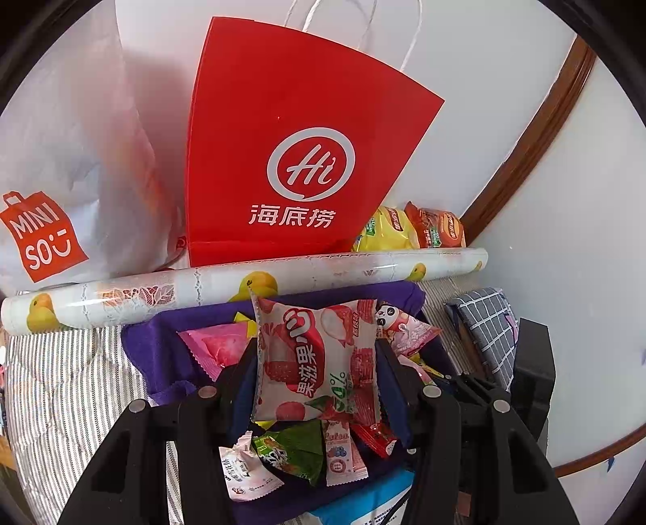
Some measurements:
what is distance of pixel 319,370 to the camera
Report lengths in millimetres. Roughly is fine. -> Its depth is about 105 mm.
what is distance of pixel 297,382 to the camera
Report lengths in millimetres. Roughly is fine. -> Its depth is about 103 mm.
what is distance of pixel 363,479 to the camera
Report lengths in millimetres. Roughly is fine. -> Its depth is about 165 mm.
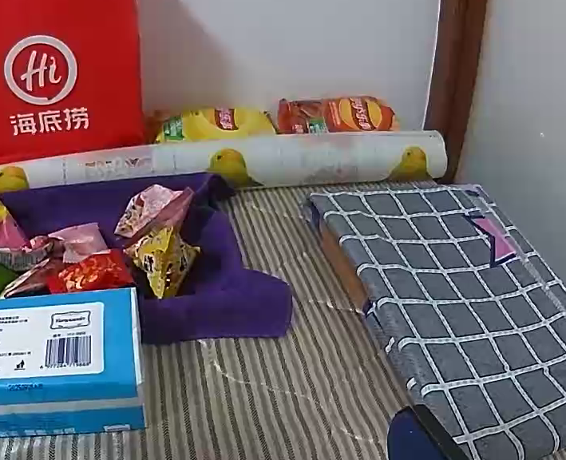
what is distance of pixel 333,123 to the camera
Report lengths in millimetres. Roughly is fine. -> Its depth is about 680 mm.
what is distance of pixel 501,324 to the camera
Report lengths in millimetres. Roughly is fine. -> Its depth is about 408 mm.
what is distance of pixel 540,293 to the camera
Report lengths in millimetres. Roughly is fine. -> Its depth is about 445 mm.
